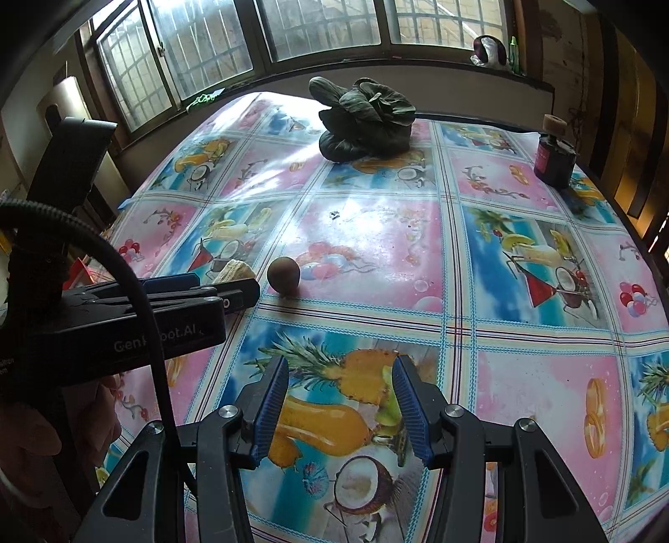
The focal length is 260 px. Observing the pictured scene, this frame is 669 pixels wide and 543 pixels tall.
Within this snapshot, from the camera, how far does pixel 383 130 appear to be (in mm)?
282

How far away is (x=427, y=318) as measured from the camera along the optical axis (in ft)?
0.511

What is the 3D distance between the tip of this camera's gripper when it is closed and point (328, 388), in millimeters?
21

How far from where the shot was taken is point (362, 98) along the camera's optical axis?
27.5 cm

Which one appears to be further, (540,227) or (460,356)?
(540,227)

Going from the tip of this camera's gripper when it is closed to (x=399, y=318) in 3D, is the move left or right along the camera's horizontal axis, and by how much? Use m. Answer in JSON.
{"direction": "right", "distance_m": 0.038}

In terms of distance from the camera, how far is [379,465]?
0.111 metres

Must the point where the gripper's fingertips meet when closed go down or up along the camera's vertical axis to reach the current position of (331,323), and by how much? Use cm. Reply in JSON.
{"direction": "up", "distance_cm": 1.9}

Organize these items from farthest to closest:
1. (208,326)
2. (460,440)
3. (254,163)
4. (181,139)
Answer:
(181,139) → (254,163) → (208,326) → (460,440)

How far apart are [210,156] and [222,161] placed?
28mm

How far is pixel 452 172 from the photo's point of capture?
254mm

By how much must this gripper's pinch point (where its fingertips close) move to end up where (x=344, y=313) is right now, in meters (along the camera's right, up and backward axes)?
(0.004, 0.026, -0.039)

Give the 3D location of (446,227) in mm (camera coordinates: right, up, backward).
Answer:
(93, 59, -200)

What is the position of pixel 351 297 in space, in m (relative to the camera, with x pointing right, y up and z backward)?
(0.010, 0.000, -0.175)

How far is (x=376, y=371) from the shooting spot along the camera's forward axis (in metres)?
0.142

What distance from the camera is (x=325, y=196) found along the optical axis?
0.842 ft

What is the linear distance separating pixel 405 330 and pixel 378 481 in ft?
0.296

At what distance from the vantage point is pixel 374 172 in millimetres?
273

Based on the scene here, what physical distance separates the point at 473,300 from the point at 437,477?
0.113 meters

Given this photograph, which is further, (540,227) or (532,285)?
(540,227)

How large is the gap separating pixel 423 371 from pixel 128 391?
0.765 feet

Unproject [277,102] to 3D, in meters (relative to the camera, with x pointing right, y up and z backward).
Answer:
(-0.115, 0.376, -0.384)

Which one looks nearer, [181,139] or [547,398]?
[547,398]

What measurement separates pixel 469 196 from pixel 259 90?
48.14 inches

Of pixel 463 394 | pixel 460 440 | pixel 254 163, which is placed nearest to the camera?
pixel 460 440

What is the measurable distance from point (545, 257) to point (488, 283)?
0.072 metres

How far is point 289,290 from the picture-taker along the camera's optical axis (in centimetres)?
17.9
